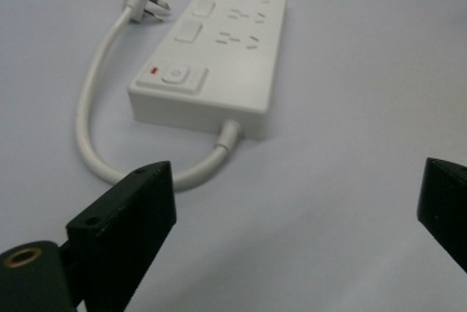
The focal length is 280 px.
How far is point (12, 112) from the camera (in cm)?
17.7
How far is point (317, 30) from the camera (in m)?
0.299
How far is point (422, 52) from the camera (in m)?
0.295
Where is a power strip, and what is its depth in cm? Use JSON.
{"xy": [201, 85], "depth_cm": 17.7}
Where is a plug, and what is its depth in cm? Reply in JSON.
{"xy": [138, 12], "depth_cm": 24.6}
